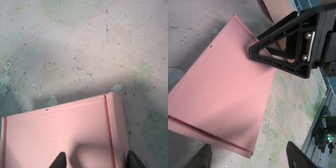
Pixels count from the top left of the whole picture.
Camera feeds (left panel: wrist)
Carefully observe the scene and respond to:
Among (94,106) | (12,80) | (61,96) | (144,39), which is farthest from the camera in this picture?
(12,80)

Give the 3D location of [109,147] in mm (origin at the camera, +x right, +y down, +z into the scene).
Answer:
(19, 45, 85)

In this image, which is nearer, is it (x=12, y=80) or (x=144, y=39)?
(x=144, y=39)

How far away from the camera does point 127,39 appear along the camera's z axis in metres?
0.139

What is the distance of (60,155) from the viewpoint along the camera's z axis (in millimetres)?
87

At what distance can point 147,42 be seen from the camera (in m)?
0.127

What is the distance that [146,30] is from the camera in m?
0.130

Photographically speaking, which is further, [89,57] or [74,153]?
[89,57]

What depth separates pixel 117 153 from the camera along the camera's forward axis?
0.081m

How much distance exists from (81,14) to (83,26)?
21 millimetres

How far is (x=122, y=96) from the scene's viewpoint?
0.424 ft

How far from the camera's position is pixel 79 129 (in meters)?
0.101

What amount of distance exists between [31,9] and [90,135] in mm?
270

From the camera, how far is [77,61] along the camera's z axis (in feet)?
0.564

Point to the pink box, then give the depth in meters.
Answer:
(58, 144), 0.110 meters

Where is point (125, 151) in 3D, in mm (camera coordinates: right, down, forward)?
(35, 54, 92)

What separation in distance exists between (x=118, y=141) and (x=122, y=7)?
151 mm

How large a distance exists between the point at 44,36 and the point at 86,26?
88mm
